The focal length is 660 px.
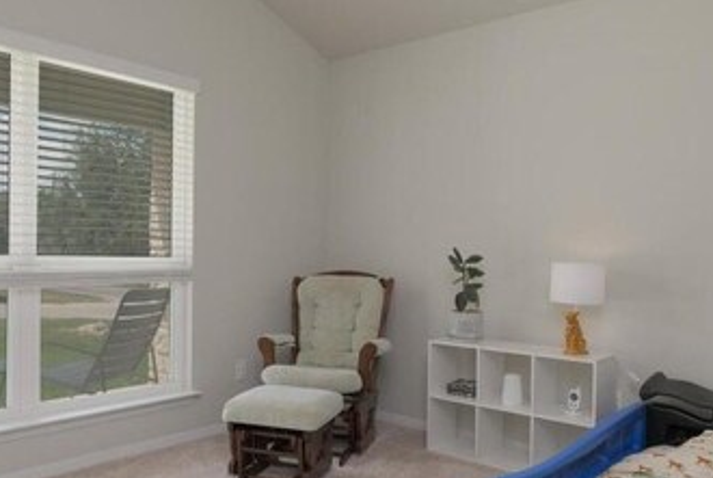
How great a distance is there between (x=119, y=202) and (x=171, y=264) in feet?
1.51

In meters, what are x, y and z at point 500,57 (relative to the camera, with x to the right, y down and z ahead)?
(0.83, -1.05, 3.95)

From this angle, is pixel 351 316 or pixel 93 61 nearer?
pixel 93 61

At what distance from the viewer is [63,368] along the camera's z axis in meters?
3.32

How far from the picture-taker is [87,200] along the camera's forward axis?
3429 mm

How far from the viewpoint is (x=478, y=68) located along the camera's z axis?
403 cm

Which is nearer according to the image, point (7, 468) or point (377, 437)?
point (7, 468)

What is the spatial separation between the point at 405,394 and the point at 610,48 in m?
2.35

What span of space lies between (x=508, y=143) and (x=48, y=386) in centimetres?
283

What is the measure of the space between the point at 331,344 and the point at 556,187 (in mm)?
1583

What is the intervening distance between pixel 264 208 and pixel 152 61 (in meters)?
1.13

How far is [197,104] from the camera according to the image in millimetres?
3878

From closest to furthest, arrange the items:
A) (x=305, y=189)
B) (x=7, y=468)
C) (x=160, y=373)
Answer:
1. (x=7, y=468)
2. (x=160, y=373)
3. (x=305, y=189)

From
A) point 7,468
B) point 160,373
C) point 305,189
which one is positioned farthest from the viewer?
point 305,189

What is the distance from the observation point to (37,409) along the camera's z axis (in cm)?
318

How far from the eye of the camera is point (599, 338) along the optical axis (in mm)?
3534

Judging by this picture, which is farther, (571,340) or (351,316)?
(351,316)

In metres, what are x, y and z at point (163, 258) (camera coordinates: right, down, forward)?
(-1.12, 0.12, 3.77)

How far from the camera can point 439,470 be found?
3.39 m

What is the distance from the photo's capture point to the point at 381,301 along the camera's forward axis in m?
3.96

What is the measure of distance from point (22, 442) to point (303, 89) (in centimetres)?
277

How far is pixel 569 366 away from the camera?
3.59 metres

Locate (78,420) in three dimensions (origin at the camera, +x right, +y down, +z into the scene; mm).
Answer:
(-1408, 921, 3264)
